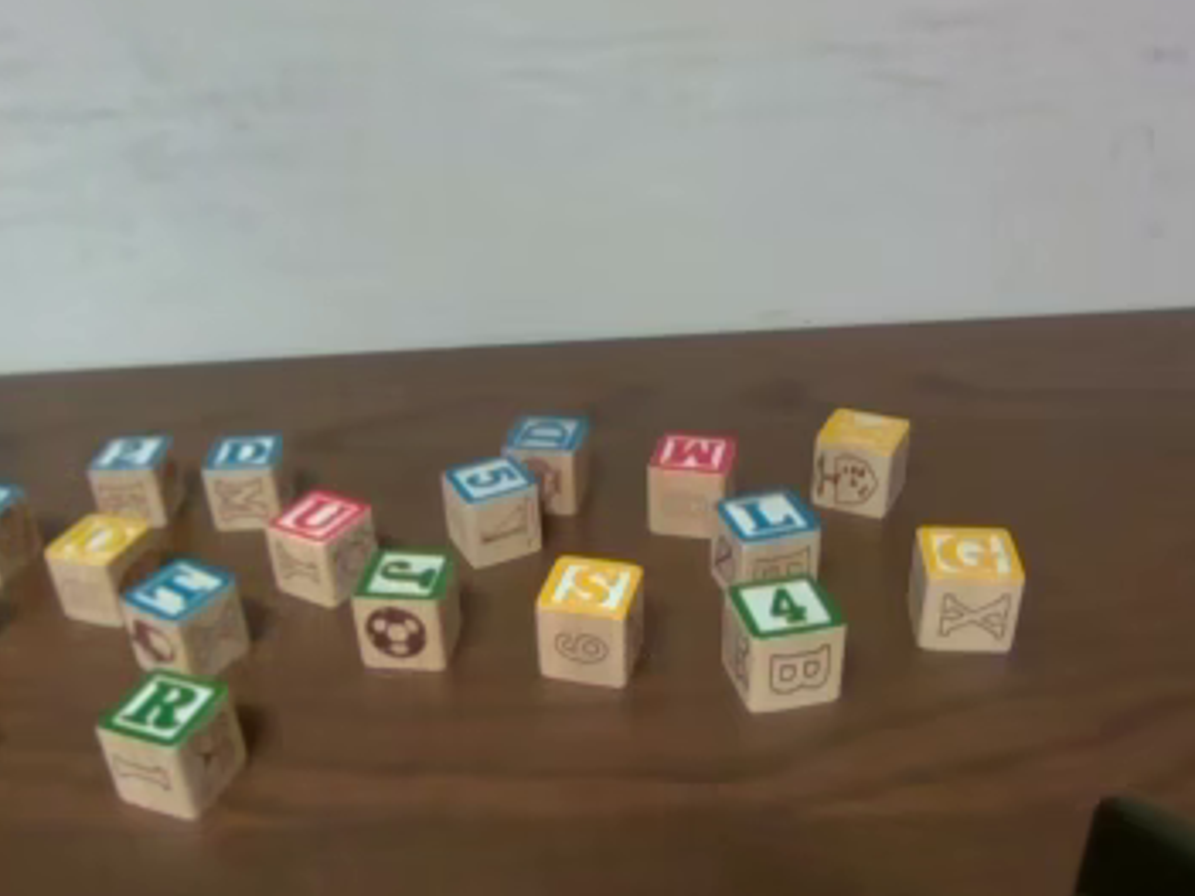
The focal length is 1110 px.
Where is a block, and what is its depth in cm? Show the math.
Location: (171, 734)
Opposite edges: (149, 674), (196, 816)
Span in pixels = √((196 - 149)² + (816 - 674)²) = 150 px
Physical span ≈ 4.6 cm
Distance from the camera = focal length × physical span / span in pixels = 1110 × 4.6 / 150 = 34.0 cm
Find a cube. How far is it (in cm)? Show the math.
Location: (594, 587)
Opposite edges: (582, 683), (595, 561)
Span in pixels = √((595 - 582)² + (683 - 561)²) = 123 px
Physical span ≈ 4.1 cm
Distance from the camera = focal length × physical span / span in pixels = 1110 × 4.1 / 123 = 37.0 cm
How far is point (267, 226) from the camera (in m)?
0.593
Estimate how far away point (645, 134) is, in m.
0.557
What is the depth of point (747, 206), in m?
0.573
